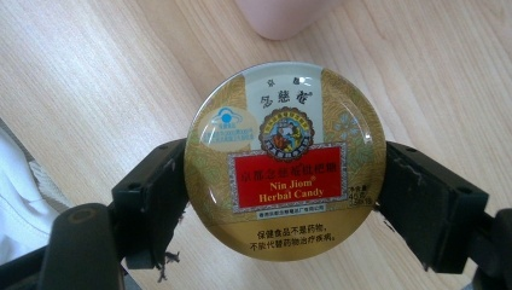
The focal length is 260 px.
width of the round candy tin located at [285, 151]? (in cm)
about 6.4 centimeters
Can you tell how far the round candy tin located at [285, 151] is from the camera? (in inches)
about 3.2 inches
